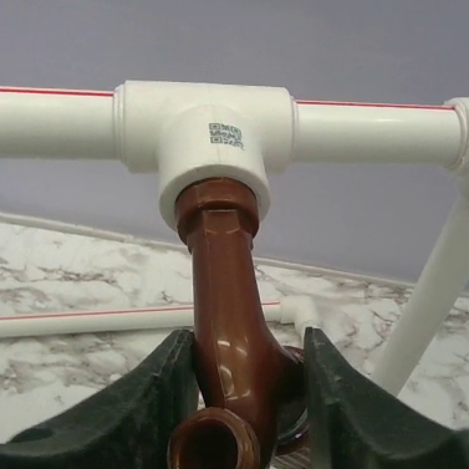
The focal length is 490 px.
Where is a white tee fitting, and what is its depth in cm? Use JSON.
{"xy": [188, 132], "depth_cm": 16.1}
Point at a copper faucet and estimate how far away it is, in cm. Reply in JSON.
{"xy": [228, 445], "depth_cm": 10.1}
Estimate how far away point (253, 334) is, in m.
0.13
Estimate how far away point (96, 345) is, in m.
0.56
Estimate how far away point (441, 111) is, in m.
0.20
